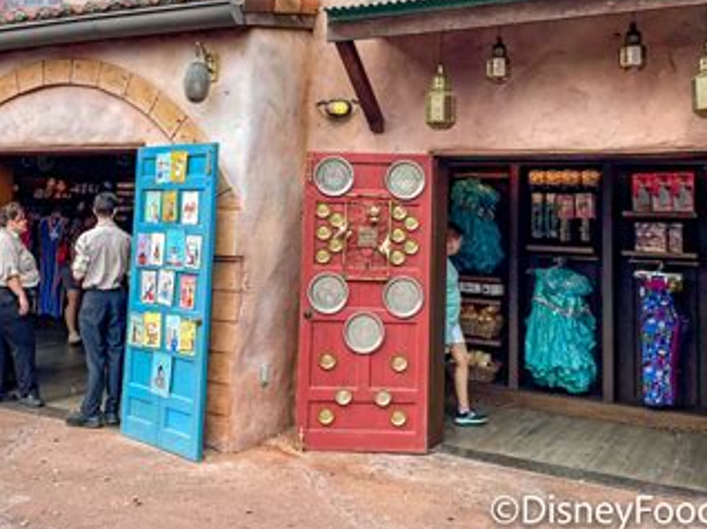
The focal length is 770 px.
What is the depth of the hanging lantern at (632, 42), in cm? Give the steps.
Endpoints: (633, 20), (632, 69)
Physical span ≈ 31.8 cm
Span in the image = √((633 - 632)² + (69 - 20)²) = 49 px
Distance = focal length · physical span / span in the image = 770 · 31.8 / 49 = 499.7 cm
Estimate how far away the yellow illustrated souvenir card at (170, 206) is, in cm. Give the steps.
Endpoints: (169, 190), (169, 223)
Physical span ≈ 24.8 cm
Span in the image = 223 - 190 = 33 px
Distance = focal length · physical span / span in the image = 770 · 24.8 / 33 = 578.7 cm
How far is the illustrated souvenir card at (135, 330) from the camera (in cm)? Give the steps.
Endpoints: (136, 311), (135, 346)
Physical span ≈ 26.9 cm
Span in the image = √((136 - 135)² + (346 - 311)²) = 35 px
Distance = focal length · physical span / span in the image = 770 · 26.9 / 35 = 591.8 cm
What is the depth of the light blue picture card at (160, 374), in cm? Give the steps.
Endpoints: (162, 352), (159, 395)
Physical span ≈ 31.8 cm
Span in the image = √((162 - 159)² + (395 - 352)²) = 43 px
Distance = focal length · physical span / span in the image = 770 · 31.8 / 43 = 569.4 cm
